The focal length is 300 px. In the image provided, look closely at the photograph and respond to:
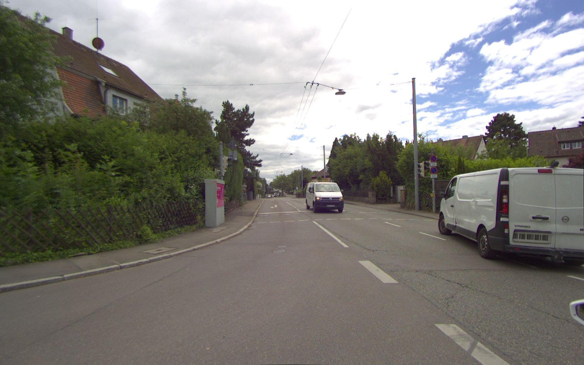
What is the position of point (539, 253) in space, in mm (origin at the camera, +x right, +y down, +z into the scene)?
(4439, 1196, 5424)

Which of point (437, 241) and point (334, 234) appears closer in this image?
point (437, 241)

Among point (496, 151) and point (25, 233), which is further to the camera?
point (496, 151)

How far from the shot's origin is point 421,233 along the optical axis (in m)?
9.77

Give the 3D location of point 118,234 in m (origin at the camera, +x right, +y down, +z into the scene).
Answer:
(-4.63, 1.27, 7.88)

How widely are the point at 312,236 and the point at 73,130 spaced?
31.4ft

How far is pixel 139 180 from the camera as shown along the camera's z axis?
33.8 feet

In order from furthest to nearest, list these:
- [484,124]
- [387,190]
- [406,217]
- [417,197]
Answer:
[484,124], [387,190], [417,197], [406,217]

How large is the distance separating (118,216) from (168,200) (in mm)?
1985

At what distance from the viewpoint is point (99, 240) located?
24.8ft

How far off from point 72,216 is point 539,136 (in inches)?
2564

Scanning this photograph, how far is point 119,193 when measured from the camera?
29.7ft

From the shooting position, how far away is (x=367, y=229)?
1073 centimetres

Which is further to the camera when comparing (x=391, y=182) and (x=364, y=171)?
(x=364, y=171)

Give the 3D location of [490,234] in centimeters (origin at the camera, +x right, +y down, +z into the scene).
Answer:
(398, 97, 607)

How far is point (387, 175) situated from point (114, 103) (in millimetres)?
23745

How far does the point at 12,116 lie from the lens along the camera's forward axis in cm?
863

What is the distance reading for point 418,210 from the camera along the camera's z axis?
1875 centimetres

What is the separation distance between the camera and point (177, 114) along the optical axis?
15.2m

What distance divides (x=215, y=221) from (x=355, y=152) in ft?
97.4

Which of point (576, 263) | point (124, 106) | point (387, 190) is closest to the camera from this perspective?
point (576, 263)

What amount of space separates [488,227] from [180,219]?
9.28 metres

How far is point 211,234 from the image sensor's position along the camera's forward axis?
9.76m
